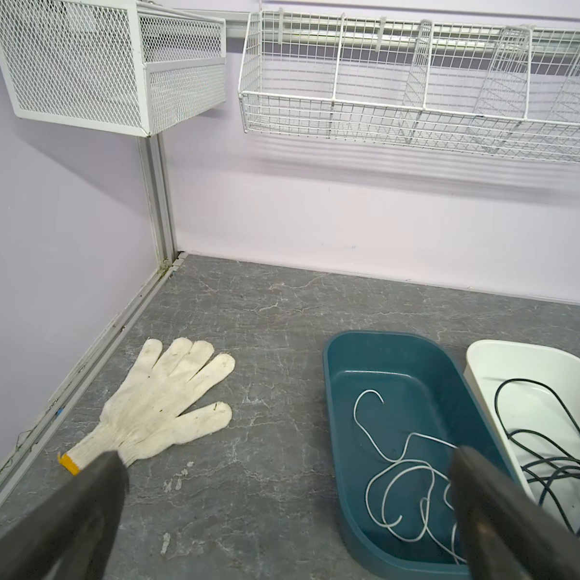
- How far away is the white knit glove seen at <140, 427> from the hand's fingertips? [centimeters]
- The distance separating the white knit glove seen at <140, 427> from the fingertips is 33.5cm.
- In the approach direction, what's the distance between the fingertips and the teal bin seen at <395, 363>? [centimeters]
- Counting only the direction the gripper points, the teal bin seen at <395, 363> is ahead of the jaw tips by 29.5cm.
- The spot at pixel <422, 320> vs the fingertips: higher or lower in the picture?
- The spot at pixel <422, 320> is higher in the picture.
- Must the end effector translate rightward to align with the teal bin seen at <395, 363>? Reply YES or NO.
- YES
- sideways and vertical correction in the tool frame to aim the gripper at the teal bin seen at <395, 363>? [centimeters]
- The sideways and vertical offset from the gripper's axis to the teal bin seen at <395, 363> is 16.3cm right and 20.5cm down.
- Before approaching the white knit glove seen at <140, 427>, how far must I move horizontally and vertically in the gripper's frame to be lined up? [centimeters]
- In the gripper frame, pointing the fingers straight at the white knit glove seen at <140, 427> calls for a shift of 15.6cm left and 21.5cm down.
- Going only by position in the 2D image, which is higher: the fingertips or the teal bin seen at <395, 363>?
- In the 2D image, the teal bin seen at <395, 363> appears higher than the fingertips.
